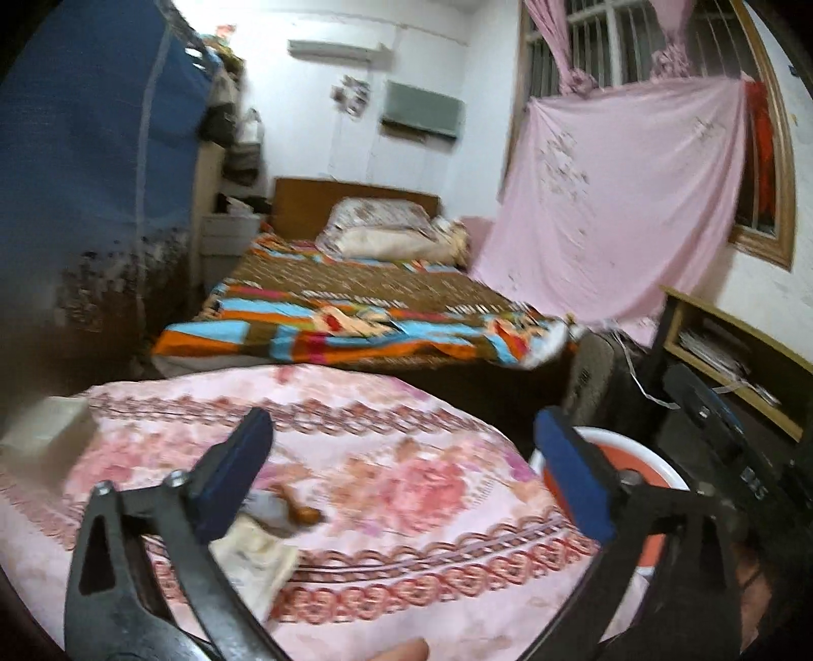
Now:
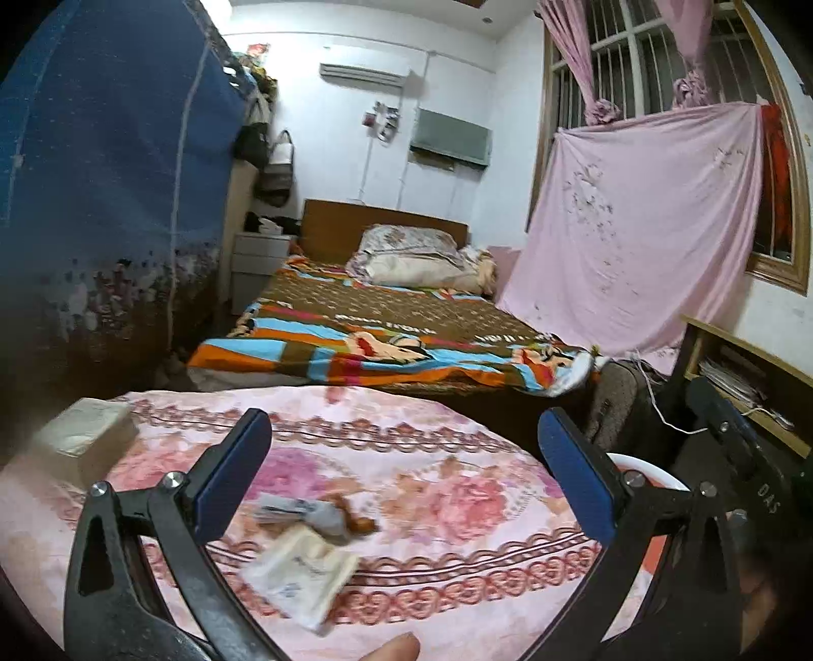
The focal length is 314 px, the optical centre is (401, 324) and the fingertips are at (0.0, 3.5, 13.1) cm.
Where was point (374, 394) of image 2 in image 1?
[327, 373]
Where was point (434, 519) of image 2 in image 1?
[387, 508]
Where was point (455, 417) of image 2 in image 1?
[414, 394]
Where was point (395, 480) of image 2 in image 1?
[345, 465]
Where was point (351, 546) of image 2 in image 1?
[295, 538]
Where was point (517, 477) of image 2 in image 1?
[480, 459]
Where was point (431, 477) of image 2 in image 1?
[384, 461]
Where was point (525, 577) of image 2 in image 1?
[484, 574]
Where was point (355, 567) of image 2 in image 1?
[298, 562]
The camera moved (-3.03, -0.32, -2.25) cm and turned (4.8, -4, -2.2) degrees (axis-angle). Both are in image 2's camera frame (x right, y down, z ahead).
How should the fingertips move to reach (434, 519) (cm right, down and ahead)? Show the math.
In image 1: (387, 508)
Lens distortion: too large to triangulate
Estimated depth: about 22.1 cm
Right of the camera: about 2.8 cm
Down from the camera: about 16.1 cm
From the fingertips = (right, down, depth) - fingertips = (2.8, 16.1, 22.1) - (0.0, 3.5, 13.1) = (2.8, 12.6, 9.0) cm
Would the fingertips close on that exact spot? no
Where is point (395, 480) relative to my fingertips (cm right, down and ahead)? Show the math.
In image 1: (345, 465)
Lens distortion: too large to triangulate
Estimated depth: about 25.9 cm
Right of the camera: about -0.5 cm
Down from the camera: about 14.2 cm
From the fingertips = (right, down, depth) - fingertips = (-0.5, 14.2, 25.9) - (0.0, 3.5, 13.1) = (-0.5, 10.7, 12.8) cm
Would the fingertips close on that exact spot? no
